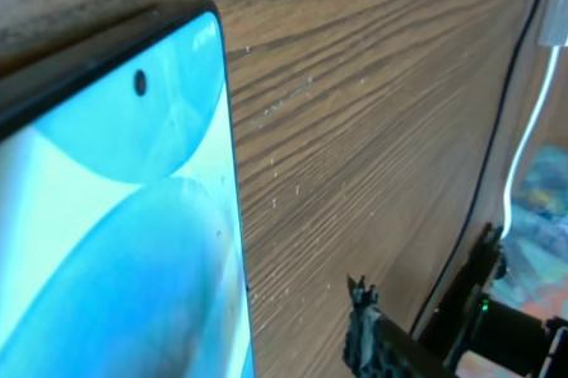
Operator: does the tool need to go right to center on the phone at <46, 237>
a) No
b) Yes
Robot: a
